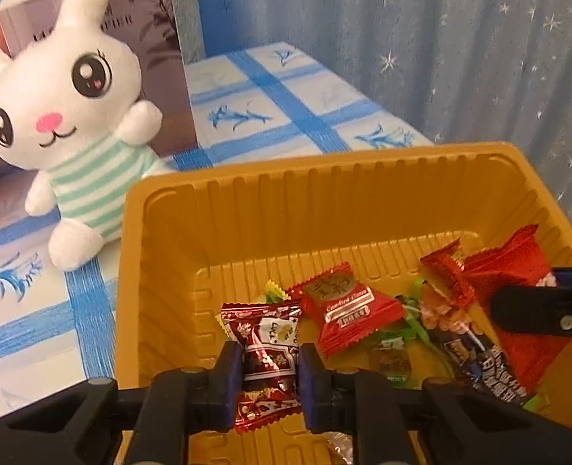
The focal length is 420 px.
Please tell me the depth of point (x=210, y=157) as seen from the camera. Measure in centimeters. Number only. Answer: 37.9
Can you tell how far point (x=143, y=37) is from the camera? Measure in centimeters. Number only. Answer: 29.3
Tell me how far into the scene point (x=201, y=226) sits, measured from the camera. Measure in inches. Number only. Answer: 10.6
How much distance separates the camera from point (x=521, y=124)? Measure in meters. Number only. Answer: 0.789
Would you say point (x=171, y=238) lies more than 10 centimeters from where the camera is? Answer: Yes
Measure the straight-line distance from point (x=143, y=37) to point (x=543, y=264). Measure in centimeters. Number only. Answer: 30.8
